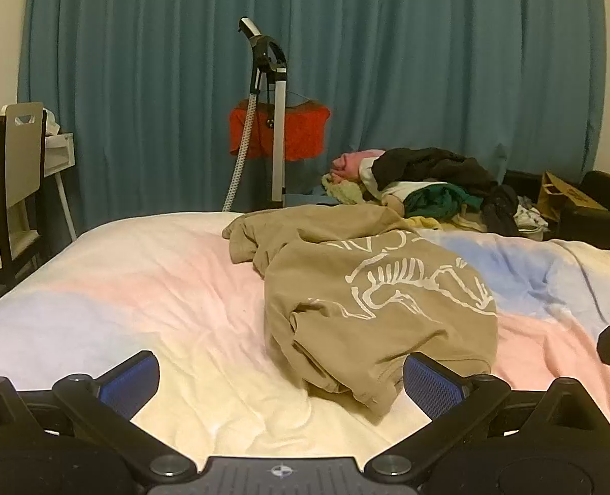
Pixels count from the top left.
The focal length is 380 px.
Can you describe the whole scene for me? This is a bedroom seen from behind a dark two-jawed gripper, facing a bed with pastel bedding and a rumpled tan garment on it. Behind the bed are a pile of mixed clothes, an upright device with a ribbed hose and a red garment hanging by it, all in front of long blue-green curtains. Part of a chair and a white table can be seen on the left.
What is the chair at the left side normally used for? It is used for sitting on.
camera to the shirt @ (381, 312) distance pls
Tell me briefly. I'd say 1.4 feet.
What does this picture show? A crumpled tan shirt with a white skeleton-like print lies on a pastel-coloured bed, with a gripper's jaws in the foreground.
How far is the bed @ (157, 296) from where the picture was taken? Tell me briefly. Looks like 1.4 feet.
